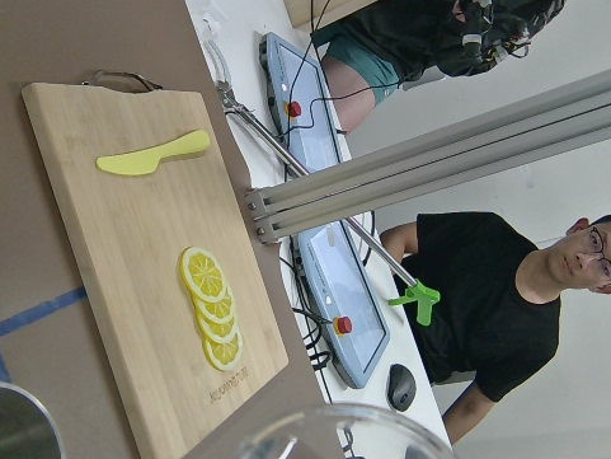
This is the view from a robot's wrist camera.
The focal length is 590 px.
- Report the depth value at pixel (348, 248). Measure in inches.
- It's about 45.9 in away.
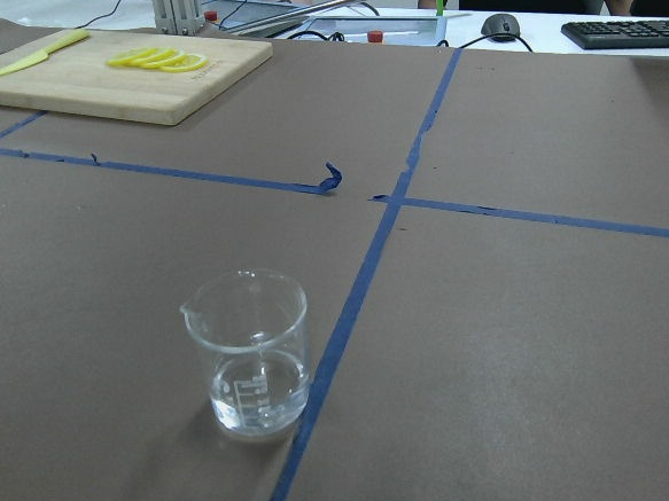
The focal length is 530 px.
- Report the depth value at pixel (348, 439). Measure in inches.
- It's about 9.3 in away.
